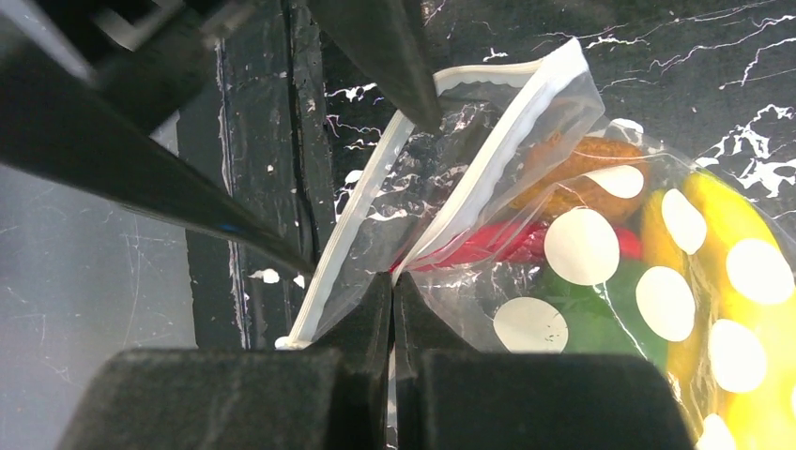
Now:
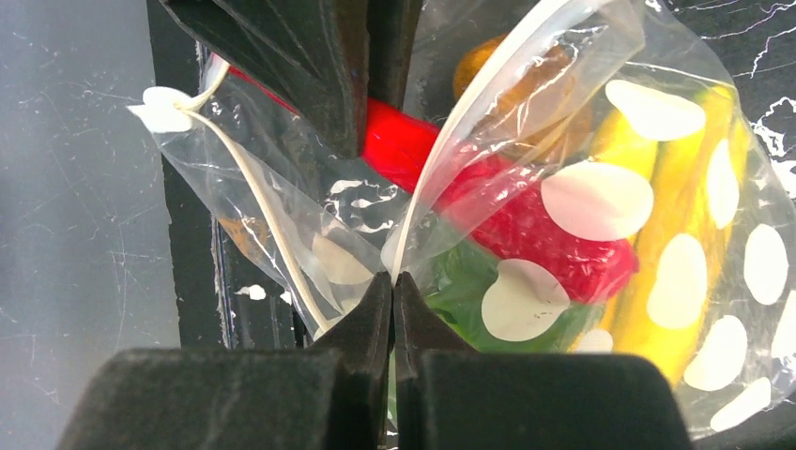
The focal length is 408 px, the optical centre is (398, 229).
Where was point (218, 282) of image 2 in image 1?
[232, 266]
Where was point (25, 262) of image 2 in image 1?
[36, 244]
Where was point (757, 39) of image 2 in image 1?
[747, 52]
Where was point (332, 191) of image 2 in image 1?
[347, 181]
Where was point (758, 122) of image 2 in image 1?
[745, 127]
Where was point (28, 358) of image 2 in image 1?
[38, 337]
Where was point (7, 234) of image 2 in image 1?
[18, 216]
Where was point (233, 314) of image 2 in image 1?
[246, 296]
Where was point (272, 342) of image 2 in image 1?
[284, 324]
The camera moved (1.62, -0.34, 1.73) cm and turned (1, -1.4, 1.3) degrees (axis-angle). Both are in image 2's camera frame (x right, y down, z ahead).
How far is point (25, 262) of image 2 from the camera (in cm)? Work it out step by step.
Match in image 1: (36, 244)
Lens distortion: small
Without the rotation = (36, 244) rotated by (-1, 1.4, -1.3) degrees = (54, 259)
Disparity in x = 54 - 25 = 29 px
Pixels from centre = 54 - 398 = -344 px
Depth = (focal length · move right - pixels from centre · move ahead) / disparity = (408 · 1.62 - (-344) · 1.73) / 29 = (660.96 - (-595.12)) / 29 = 1256.08 / 29 = 43.3 cm
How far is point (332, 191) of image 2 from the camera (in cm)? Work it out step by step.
Match in image 1: (347, 181)
Lens distortion: small
Without the rotation = (347, 181) rotated by (-1, 1.4, -1.3) degrees = (356, 189)
Disparity in x = 356 - 332 = 24 px
Pixels from centre = 356 - 398 = -42 px
Depth = (focal length · move right - pixels from centre · move ahead) / disparity = (408 · 1.62 - (-42) · 1.73) / 24 = (660.96 - (-72.66)) / 24 = 733.62 / 24 = 30.6 cm
